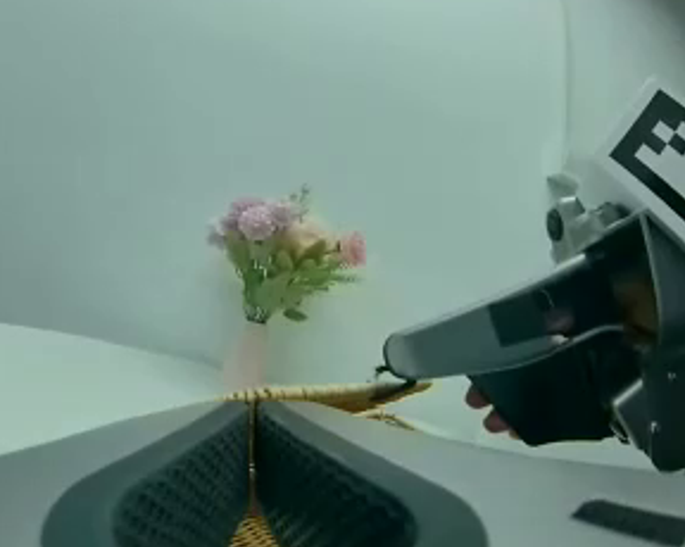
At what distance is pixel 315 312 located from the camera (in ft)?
2.229

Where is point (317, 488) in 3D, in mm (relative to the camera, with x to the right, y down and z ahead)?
(-4, 53, 84)

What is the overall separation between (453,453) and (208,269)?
605 mm

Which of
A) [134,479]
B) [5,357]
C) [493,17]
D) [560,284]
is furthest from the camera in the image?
[493,17]

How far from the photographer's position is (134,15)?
54.7 centimetres

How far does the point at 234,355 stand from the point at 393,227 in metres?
0.387

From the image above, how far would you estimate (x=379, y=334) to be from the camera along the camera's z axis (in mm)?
714

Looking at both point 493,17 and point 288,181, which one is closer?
point 288,181

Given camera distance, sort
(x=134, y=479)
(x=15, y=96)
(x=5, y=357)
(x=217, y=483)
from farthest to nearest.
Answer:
(x=15, y=96)
(x=5, y=357)
(x=217, y=483)
(x=134, y=479)

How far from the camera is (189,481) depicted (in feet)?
0.247

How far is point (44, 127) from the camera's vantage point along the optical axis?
20.42 inches

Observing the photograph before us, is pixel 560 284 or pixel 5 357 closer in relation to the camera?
pixel 560 284

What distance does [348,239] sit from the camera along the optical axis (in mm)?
499

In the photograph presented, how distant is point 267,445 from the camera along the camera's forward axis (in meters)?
0.102

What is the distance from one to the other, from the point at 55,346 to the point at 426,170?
2.409ft

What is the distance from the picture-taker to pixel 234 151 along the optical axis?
62.1 centimetres

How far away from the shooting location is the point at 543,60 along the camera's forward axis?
78.9 centimetres

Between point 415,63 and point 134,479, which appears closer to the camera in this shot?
point 134,479

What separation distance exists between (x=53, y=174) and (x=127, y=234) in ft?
0.670

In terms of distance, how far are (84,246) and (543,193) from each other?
981mm

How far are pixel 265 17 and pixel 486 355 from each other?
2.471ft

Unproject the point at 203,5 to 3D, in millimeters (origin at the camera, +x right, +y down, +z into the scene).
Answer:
(-265, -558, 583)

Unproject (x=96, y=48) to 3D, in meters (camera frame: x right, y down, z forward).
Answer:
(-0.487, -0.463, 0.533)
